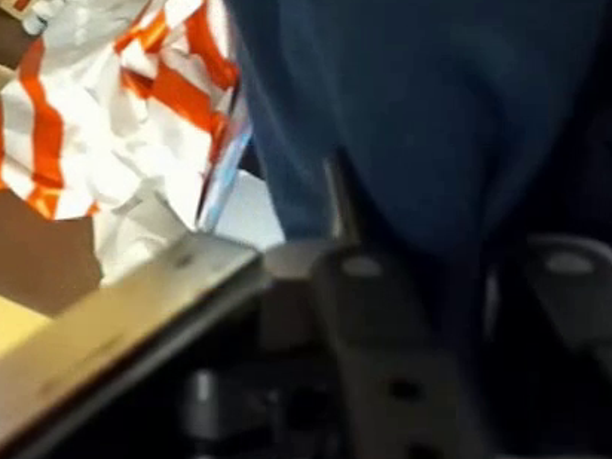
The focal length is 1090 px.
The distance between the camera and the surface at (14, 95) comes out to 72.3 cm.
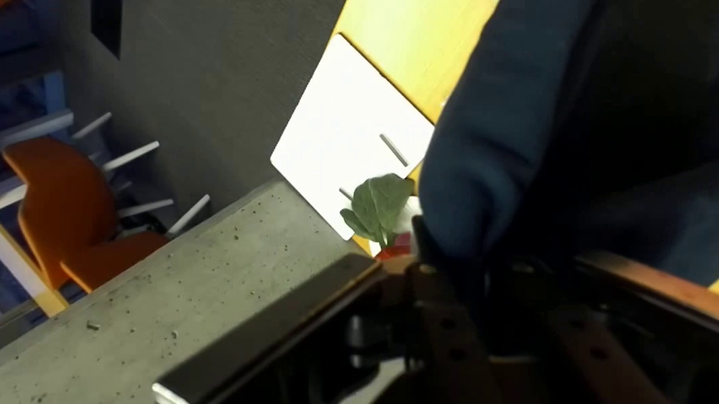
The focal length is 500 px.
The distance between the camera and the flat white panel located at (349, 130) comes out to 74.0 cm.
